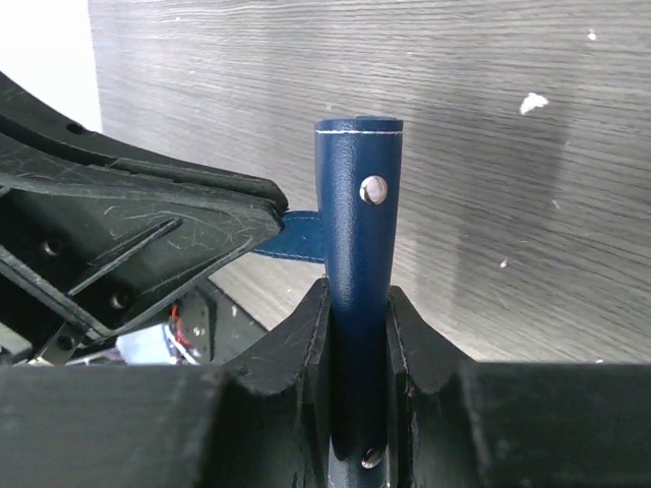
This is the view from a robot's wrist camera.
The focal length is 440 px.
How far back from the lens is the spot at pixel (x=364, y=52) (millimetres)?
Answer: Around 214 millimetres.
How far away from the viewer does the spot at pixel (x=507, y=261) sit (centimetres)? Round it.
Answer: 17 centimetres.
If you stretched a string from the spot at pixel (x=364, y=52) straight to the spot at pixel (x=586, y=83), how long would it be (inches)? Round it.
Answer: Around 4 inches.
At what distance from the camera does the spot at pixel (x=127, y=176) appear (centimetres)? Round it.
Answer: Its depth is about 16 centimetres.
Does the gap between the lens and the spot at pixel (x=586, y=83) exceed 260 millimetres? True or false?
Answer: false
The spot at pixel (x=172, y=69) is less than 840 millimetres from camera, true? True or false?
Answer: true
